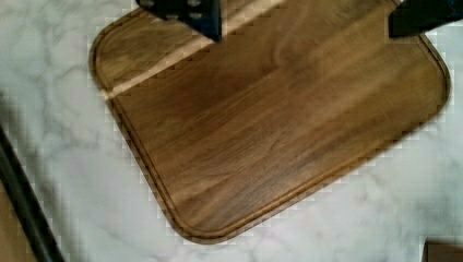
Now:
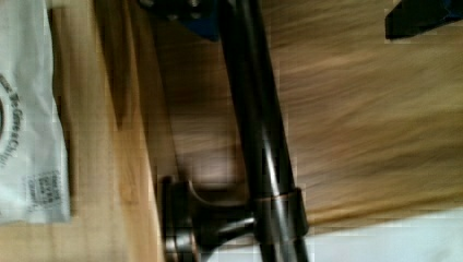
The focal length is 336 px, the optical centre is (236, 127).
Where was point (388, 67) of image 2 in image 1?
[287, 109]
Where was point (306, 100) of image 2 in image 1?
[250, 143]
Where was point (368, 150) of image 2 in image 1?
[293, 157]
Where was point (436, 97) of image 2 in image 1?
[319, 115]
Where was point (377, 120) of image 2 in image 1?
[292, 139]
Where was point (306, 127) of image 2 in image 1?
[256, 157]
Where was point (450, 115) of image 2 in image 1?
[331, 121]
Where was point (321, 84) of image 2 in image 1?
[255, 132]
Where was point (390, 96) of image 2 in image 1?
[294, 124]
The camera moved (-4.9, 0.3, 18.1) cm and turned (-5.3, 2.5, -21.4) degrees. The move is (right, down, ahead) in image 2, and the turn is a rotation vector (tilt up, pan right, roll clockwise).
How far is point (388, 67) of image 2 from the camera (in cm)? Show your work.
Match in image 1: (287, 109)
Lens distortion: small
Corrected for the turn = (287, 109) rotated by (5.3, -2.5, 21.4) degrees = (281, 96)
Parallax in x = 281 − 388 = -107 px
Pixels from centre = 281 − 236 = 45 px
Depth = (focal length × move right − pixels from centre × move ahead) ÷ parallax = (336 × (-4.9) − 45 × 18.1) ÷ (-107) = (-1646.4 − 814.5) ÷ (-107) = -2460.9 ÷ (-107) = 23.0 cm
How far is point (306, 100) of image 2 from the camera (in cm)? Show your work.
Match in image 1: (250, 143)
Lens distortion: small
Corrected for the turn = (250, 143) rotated by (5.3, -2.5, 21.4) degrees = (235, 114)
Parallax in x = 235 − 306 = -71 px
Pixels from centre = 235 − 236 = -1 px
Depth = (focal length × move right − pixels from centre × move ahead) ÷ parallax = (336 × (-4.9) − (-1) × 18.1) ÷ (-71) = (-1646.4 − (-18.1)) ÷ (-71) = -1628.3 ÷ (-71) = 22.9 cm
